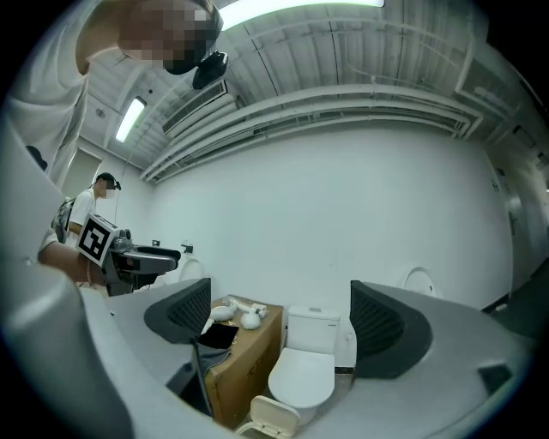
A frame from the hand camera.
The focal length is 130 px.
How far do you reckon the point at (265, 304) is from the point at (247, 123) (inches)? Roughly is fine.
75 in.

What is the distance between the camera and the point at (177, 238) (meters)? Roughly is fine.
1.75 m.

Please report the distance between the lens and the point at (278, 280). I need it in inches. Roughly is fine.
42 in.

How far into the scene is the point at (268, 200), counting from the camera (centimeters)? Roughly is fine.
132 cm.

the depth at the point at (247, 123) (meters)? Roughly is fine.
1.28 m.

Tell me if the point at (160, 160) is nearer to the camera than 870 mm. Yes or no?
No.

